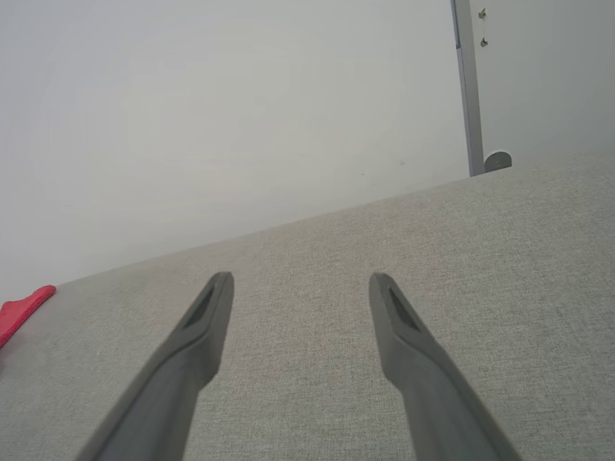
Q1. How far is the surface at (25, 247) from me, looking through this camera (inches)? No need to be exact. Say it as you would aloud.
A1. Twenty-nine inches

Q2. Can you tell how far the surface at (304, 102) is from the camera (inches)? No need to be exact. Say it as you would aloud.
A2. Twenty inches

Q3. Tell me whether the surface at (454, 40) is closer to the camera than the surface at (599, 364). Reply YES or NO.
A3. NO

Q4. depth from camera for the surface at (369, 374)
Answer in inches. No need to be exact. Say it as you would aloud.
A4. Nine inches

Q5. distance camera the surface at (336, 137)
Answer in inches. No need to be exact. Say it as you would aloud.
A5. Twenty-one inches

